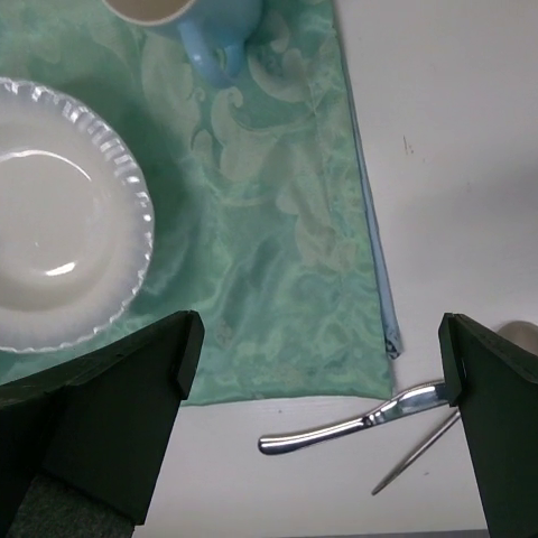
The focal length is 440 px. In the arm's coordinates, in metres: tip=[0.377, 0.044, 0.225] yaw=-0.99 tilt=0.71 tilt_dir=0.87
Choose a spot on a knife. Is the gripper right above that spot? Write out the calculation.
Knife: at (424, 397)
Spot straight below the gripper: (394, 240)
Error right in the image ≈ 0.027 m
Error up in the image ≈ -0.132 m
Image right, in the arm's axes = (cos(yaw), sin(yaw)) = (cos(-0.99), sin(-0.99)) = (0.549, -0.836)
Image up, in the arm's axes = (-sin(yaw), cos(yaw)) = (0.836, 0.549)
Move = error right × image right + error up × image up = 0.027 × (0.549, -0.836) + (-0.132) × (0.836, 0.549) = (-0.096, -0.095) m
Target = tip + move = (0.377, 0.044) + (-0.096, -0.095) = (0.281, -0.051) m
Length of the move = √((-0.096)² + (-0.095)²) = 0.135 m
Lined up (within 0.02 m)? 0.135 ≥ 0.02, so no
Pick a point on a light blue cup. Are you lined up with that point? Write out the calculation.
Light blue cup: at (210, 27)
Spot straight below the gripper: (394, 240)
Error right in the image ≈ -0.107 m
Error up in the image ≈ 0.140 m
Image right, in the arm's axes = (cos(yaw), sin(yaw)) = (cos(-0.99), sin(-0.99)) = (0.549, -0.836)
Image up, in the arm's axes = (-sin(yaw), cos(yaw)) = (0.836, 0.549)
Move = error right × image right + error up × image up = -0.107 × (0.549, -0.836) + 0.140 × (0.836, 0.549) = (0.058, 0.166) m
Target = tip + move = (0.377, 0.044) + (0.058, 0.166) = (0.435, 0.210) m
Length of the move = √(0.058² + 0.166²) = 0.176 m
Lined up (within 0.02 m)? 0.176 ≥ 0.02, so no
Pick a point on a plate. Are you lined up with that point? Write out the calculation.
Plate: at (61, 213)
Spot straight below the gripper: (394, 240)
Error right in the image ≈ -0.300 m
Error up in the image ≈ 0.019 m
Image right, in the arm's axes = (cos(yaw), sin(yaw)) = (cos(-0.99), sin(-0.99)) = (0.549, -0.836)
Image up, in the arm's axes = (-sin(yaw), cos(yaw)) = (0.836, 0.549)
Move = error right × image right + error up × image up = -0.300 × (0.549, -0.836) + 0.019 × (0.836, 0.549) = (-0.149, 0.261) m
Target = tip + move = (0.377, 0.044) + (-0.149, 0.261) = (0.228, 0.305) m
Length of the move = √((-0.149)² + 0.261²) = 0.301 m
Lined up (within 0.02 m)? 0.301 ≥ 0.02, so no
